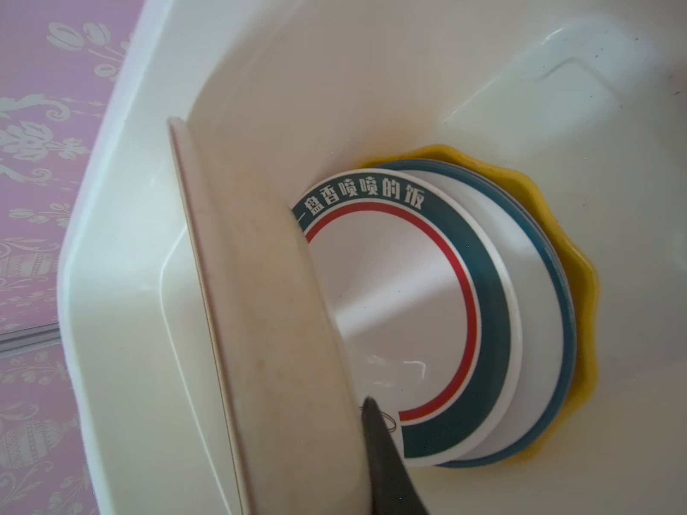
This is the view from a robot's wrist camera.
i need the depth for the white plate seen at <395, 290>
A rough figure will do.
Approximately 0.18 m.
The surface at <50, 198> — depth? A rough figure will do.
Approximately 0.38 m.
depth of the surface at <48, 455>
A rough figure will do.
Approximately 0.62 m.
How far does the camera sit from the surface at <484, 376>? A rough figure will do.
Approximately 0.16 m.
Would the surface at <595, 103> be farther from the viewpoint than the surface at <43, 217>?
No.
The surface at <44, 139> or the surface at <562, 200>, which one's closer?
The surface at <562, 200>.
